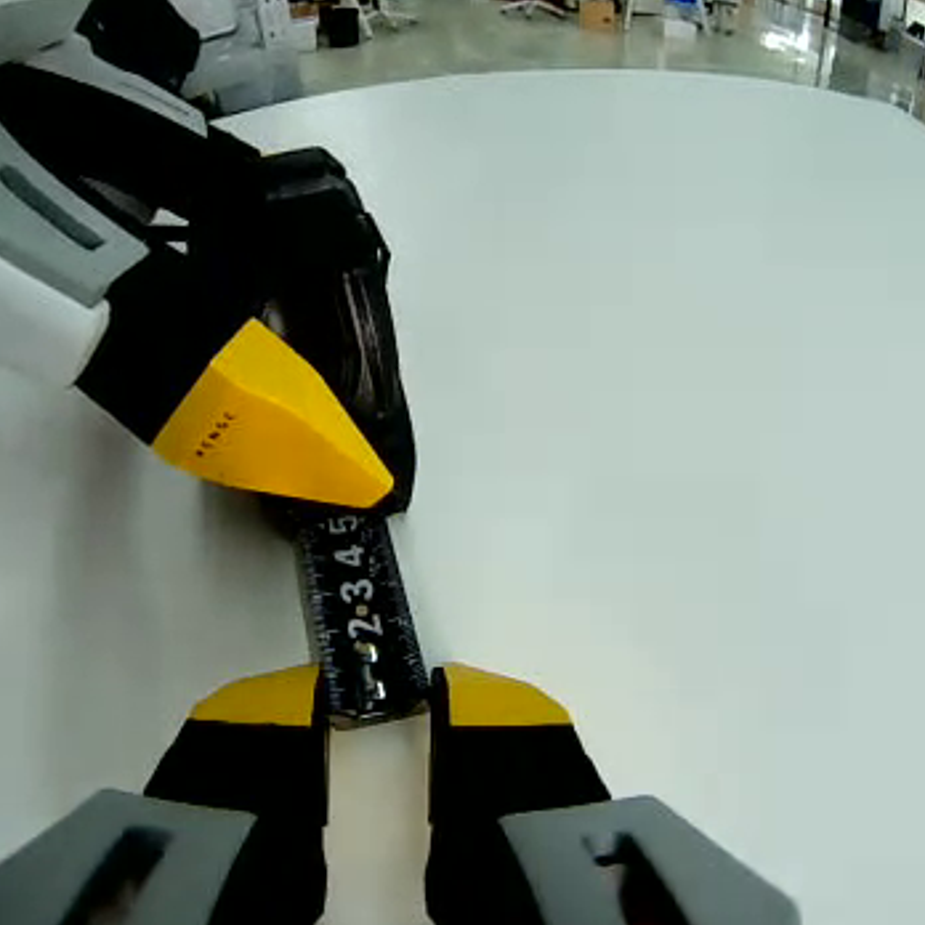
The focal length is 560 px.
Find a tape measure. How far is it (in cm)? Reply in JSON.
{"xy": [368, 655], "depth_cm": 10.6}
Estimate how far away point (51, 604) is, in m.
0.147
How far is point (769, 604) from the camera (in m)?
0.125
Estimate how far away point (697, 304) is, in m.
0.214
